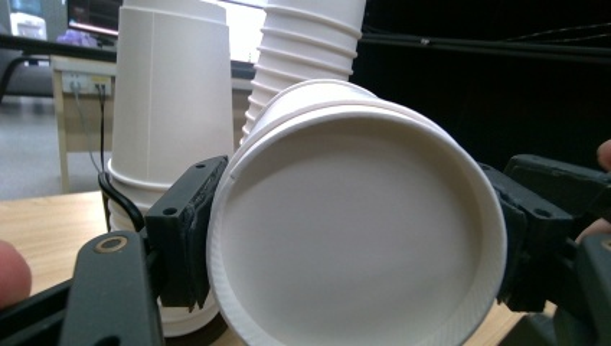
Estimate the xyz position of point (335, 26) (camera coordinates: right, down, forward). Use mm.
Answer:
(23, -112, 238)

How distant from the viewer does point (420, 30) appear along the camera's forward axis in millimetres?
1222

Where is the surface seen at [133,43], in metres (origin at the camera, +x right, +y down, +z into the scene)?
(-0.095, -0.071, 0.172)

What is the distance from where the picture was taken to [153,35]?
16.8 centimetres

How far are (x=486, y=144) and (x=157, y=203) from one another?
3.844 feet

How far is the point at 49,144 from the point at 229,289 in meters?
2.814

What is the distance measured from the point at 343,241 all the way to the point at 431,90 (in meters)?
1.251

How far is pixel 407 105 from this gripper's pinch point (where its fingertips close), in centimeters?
125.2

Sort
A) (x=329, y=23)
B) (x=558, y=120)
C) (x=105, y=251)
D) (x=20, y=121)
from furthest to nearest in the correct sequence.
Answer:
(x=20, y=121) → (x=558, y=120) → (x=329, y=23) → (x=105, y=251)

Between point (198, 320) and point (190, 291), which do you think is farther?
point (198, 320)

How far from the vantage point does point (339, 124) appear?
0.222 feet

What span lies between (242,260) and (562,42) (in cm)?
117.7

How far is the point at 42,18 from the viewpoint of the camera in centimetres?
320.8

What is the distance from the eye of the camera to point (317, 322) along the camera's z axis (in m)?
0.079

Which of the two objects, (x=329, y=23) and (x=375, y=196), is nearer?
(x=375, y=196)

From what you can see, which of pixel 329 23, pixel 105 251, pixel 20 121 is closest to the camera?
pixel 105 251

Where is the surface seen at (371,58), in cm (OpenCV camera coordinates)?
(29.1, -50.5, 137.8)

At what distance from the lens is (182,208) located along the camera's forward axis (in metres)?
0.072

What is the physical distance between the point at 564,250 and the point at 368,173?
0.162 ft

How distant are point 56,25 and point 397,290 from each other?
4.300m

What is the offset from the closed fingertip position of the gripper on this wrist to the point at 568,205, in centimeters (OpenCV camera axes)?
(11.5, 0.8, 3.3)

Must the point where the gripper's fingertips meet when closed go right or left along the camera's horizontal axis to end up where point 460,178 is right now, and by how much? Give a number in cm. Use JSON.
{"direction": "right", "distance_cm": 2.6}

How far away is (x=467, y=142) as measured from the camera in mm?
1097

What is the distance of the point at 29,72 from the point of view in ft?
8.579

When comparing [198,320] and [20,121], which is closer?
[198,320]

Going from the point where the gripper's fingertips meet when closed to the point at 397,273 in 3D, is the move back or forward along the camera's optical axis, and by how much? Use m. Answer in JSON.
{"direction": "back", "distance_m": 0.037}

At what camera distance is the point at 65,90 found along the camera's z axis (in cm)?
125.4
